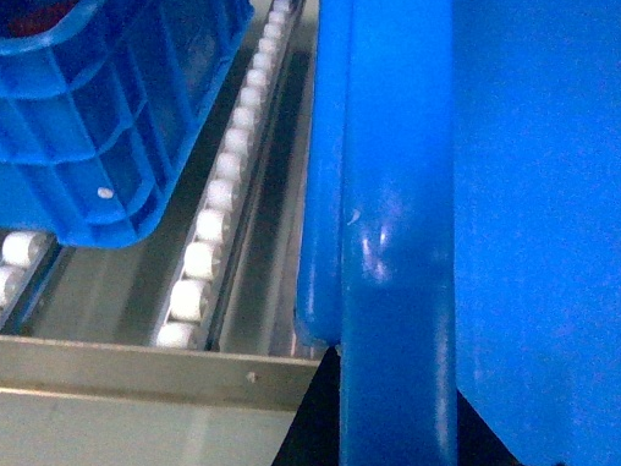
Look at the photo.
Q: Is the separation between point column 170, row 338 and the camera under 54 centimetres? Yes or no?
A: Yes.
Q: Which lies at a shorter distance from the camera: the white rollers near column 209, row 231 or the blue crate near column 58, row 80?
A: The blue crate.
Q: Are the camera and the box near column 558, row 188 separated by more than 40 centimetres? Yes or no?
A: No.
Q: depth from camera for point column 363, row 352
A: 6.5 centimetres.
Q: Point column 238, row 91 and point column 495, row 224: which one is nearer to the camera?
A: Point column 495, row 224.
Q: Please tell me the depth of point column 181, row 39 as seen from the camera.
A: 43.0 centimetres.
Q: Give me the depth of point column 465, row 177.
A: 23.7 centimetres.
